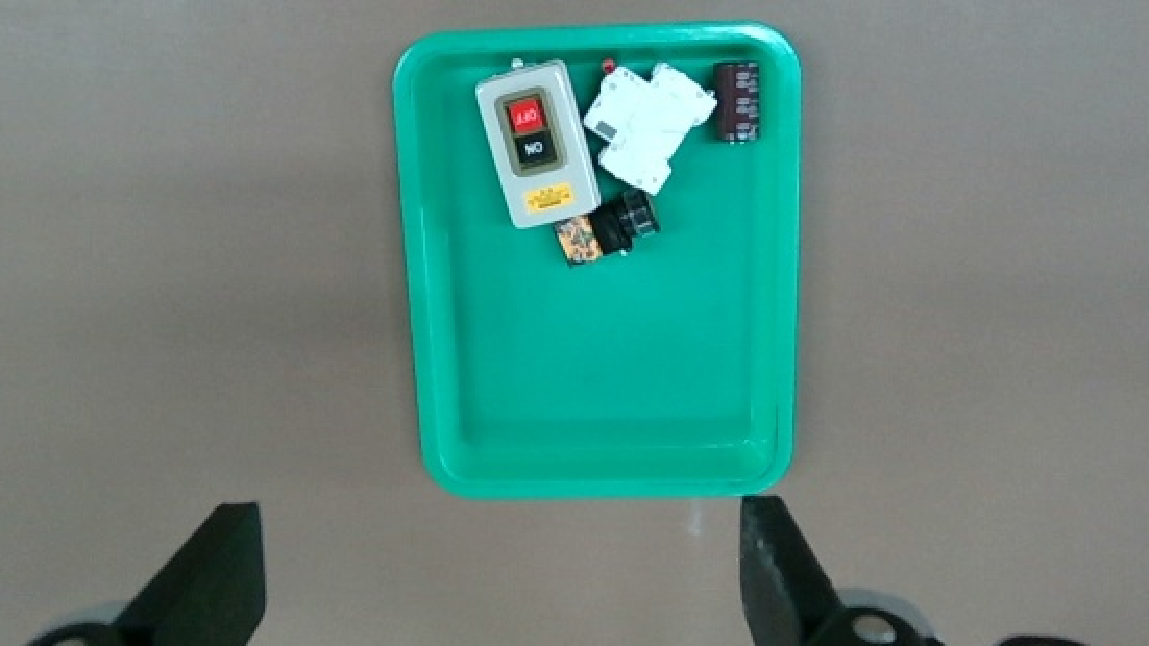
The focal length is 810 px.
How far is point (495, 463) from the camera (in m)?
0.598
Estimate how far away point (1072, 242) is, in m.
0.554
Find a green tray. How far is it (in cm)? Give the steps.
Position in the image: (622, 376)
Endpoints: (596, 29), (602, 495)
Apparent size = sqrt((602 - 596)^2 + (495 - 29)^2) = 466 px
Physical size: about 33.0 cm
Distance = focal length * physical size / apparent size = 810 * 33.0 / 466 = 57.4 cm
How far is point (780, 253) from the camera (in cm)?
53.8
